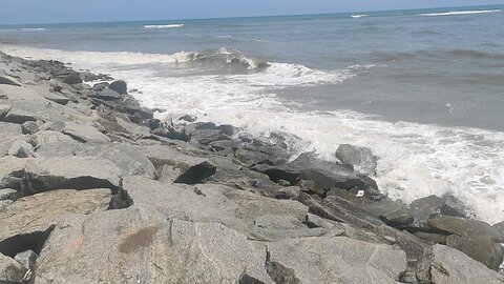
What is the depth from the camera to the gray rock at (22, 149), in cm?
605.9
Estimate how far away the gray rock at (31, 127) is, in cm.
735.9
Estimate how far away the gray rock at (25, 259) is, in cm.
386.3
